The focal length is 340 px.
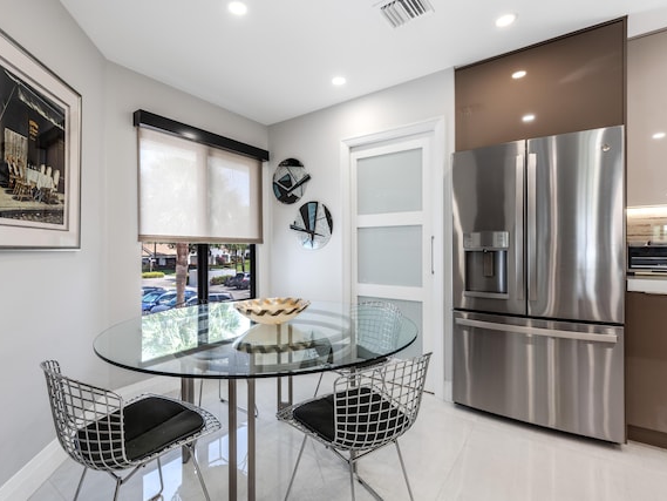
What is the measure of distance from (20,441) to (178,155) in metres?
2.19

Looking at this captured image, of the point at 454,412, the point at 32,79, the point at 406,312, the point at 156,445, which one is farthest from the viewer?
the point at 406,312

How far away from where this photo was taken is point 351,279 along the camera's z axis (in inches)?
132

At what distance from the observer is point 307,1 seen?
6.35ft

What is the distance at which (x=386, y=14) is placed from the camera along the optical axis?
2057 millimetres

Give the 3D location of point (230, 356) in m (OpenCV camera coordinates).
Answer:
(-0.44, 0.45, 1.43)

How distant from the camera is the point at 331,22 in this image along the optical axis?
212 cm

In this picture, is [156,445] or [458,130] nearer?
[156,445]

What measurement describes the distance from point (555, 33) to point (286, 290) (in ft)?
10.1

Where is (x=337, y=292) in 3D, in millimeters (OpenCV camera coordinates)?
(28, 416, 3354)

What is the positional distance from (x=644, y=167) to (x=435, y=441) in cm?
228

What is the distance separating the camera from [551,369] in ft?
7.27

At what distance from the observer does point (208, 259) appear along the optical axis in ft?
10.8

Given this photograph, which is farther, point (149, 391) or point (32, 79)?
point (149, 391)

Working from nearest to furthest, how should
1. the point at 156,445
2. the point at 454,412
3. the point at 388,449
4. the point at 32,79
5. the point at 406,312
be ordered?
the point at 156,445
the point at 32,79
the point at 388,449
the point at 454,412
the point at 406,312

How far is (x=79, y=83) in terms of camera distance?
2.08 meters

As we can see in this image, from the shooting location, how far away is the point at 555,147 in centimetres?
218

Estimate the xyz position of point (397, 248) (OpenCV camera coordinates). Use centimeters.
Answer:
(58, -2, 310)

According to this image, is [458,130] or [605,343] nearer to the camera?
[605,343]

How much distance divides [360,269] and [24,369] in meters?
2.51

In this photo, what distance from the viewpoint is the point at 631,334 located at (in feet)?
7.05

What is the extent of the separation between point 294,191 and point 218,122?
39.4 inches

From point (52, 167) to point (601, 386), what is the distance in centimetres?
338
